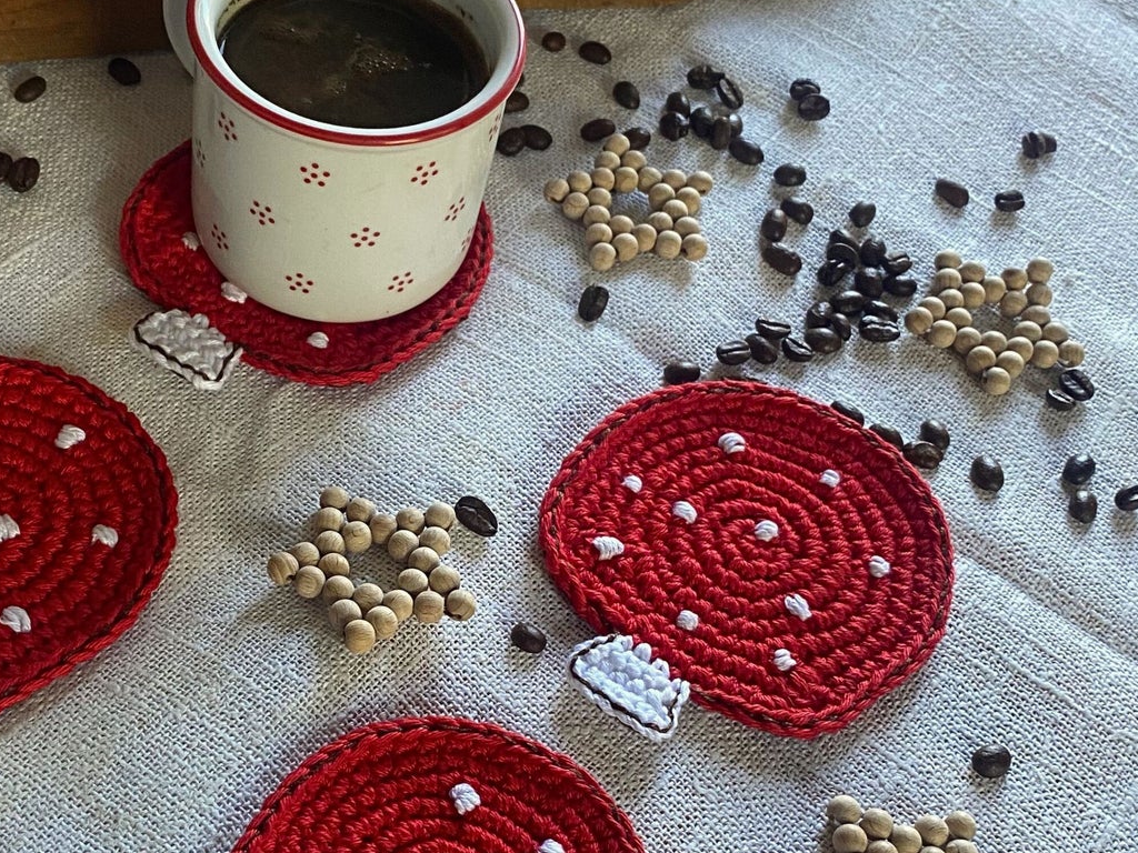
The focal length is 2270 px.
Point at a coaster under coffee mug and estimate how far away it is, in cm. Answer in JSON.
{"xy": [262, 325], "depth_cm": 60.8}
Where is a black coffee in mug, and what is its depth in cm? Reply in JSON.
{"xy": [353, 53], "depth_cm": 58.4}
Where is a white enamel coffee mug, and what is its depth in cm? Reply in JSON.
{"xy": [335, 173], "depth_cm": 56.1}
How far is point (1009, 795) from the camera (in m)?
0.56
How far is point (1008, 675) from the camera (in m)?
0.58
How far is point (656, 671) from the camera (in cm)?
56.0
